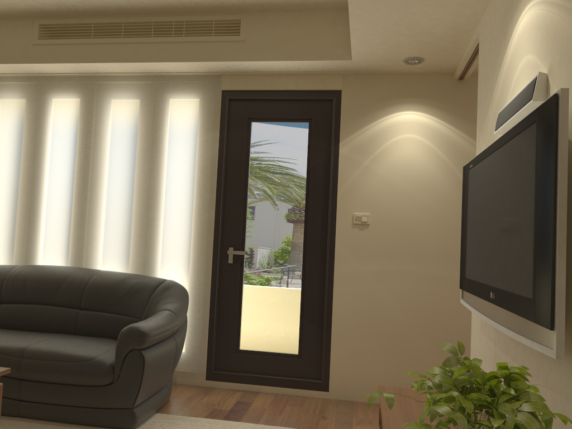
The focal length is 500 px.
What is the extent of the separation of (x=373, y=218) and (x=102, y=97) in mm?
2563

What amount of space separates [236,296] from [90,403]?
1.38 metres

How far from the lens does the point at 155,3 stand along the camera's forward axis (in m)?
3.82

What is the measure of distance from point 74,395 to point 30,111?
2.64m

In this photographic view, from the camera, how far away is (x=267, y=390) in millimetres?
3976

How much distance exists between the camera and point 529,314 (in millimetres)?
1559

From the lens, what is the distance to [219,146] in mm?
4166

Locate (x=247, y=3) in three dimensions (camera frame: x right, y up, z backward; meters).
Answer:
(-0.29, 1.60, -3.75)

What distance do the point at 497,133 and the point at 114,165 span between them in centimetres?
316

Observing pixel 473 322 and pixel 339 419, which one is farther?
pixel 339 419

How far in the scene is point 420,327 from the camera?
12.5 ft

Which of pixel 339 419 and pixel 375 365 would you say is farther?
pixel 375 365

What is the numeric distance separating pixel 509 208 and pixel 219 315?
2.78 meters

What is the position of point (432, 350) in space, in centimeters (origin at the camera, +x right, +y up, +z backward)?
(112, -104, -380)

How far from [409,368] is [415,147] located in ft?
5.63

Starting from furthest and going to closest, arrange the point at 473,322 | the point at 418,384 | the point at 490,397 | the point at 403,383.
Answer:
the point at 403,383
the point at 473,322
the point at 418,384
the point at 490,397

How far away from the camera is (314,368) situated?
3951 mm

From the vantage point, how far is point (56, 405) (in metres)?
3.14

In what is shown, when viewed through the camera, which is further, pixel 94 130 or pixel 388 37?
pixel 94 130

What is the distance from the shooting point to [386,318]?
387 centimetres

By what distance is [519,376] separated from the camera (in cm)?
124

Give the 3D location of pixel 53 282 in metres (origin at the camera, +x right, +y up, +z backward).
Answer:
(-1.82, -0.53, -3.87)

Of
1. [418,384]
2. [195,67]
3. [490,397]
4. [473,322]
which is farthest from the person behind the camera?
[195,67]
